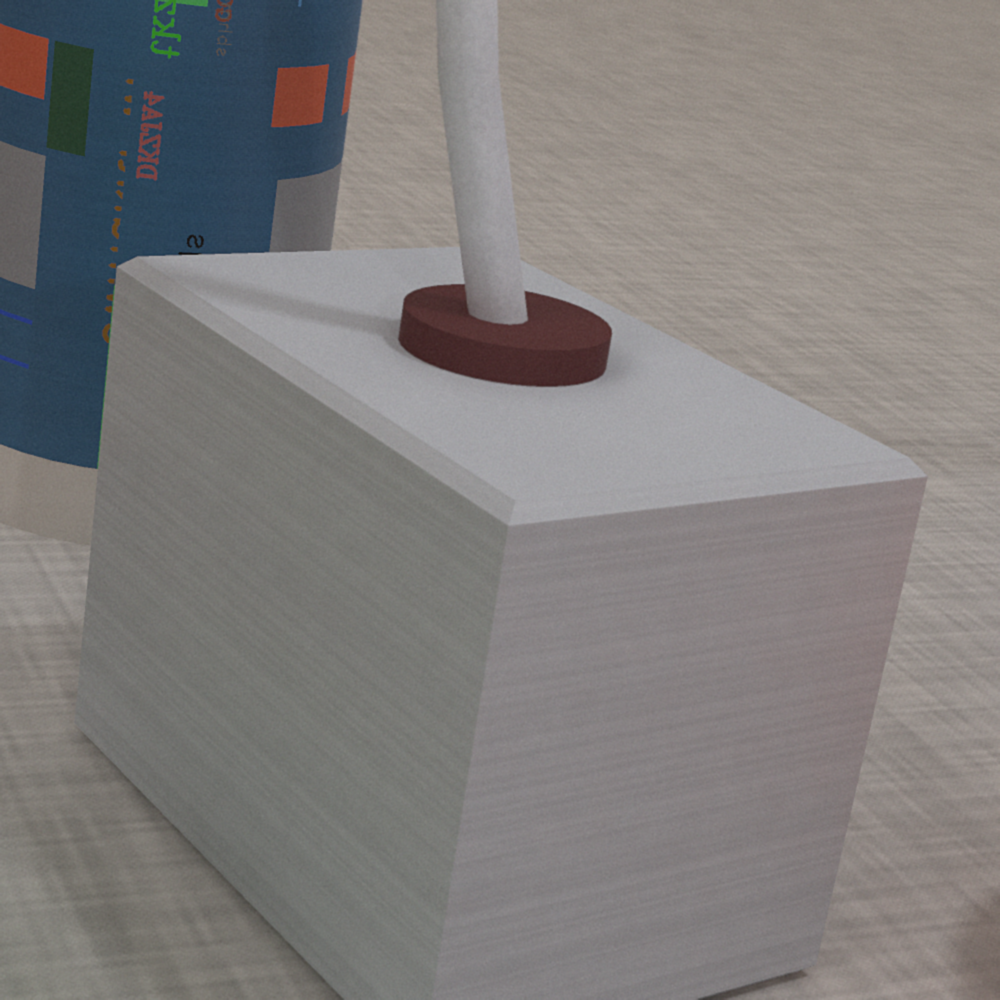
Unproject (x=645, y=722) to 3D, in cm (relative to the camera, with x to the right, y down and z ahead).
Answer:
(1.8, 2.7, 27.8)

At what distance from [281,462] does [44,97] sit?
0.430 feet

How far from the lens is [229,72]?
392 mm

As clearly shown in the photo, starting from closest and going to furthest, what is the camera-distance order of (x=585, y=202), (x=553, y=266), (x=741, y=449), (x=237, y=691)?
(x=741, y=449), (x=237, y=691), (x=553, y=266), (x=585, y=202)

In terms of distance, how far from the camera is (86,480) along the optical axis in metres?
0.415

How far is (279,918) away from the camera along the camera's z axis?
0.303m

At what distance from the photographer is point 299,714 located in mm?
294

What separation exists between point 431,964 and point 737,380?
90 millimetres

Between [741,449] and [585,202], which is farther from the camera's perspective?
[585,202]

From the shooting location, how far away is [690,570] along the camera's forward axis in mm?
272

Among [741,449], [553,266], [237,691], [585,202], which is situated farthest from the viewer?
[585,202]

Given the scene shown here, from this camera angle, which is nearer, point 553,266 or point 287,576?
point 287,576

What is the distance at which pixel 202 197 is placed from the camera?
399 mm

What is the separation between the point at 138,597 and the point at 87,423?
0.295ft

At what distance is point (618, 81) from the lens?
37.65 inches

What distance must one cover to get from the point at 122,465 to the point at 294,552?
0.158 ft

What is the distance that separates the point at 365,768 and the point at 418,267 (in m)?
0.090

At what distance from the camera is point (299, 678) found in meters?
0.293

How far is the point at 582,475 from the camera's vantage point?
266mm

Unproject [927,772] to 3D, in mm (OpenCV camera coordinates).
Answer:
(71, 45, 383)

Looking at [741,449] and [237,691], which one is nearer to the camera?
[741,449]

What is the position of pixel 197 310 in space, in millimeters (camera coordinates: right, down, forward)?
(-41, -25, 308)

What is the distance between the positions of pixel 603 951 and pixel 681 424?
67 mm
